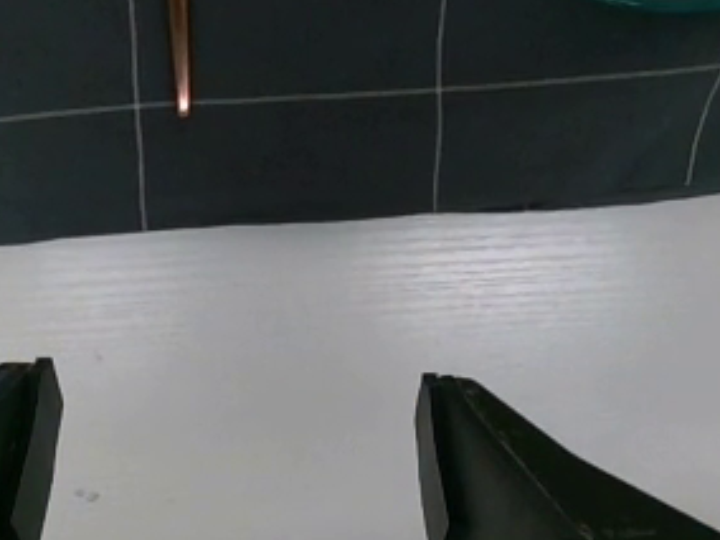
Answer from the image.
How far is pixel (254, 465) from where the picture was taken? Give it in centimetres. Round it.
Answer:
38
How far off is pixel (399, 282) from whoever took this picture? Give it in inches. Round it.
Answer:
14
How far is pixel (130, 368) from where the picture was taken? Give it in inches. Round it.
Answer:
14
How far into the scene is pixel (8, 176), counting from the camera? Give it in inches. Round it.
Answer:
12
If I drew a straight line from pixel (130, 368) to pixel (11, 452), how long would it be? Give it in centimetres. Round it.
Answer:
22
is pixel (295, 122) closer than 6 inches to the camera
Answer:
No.
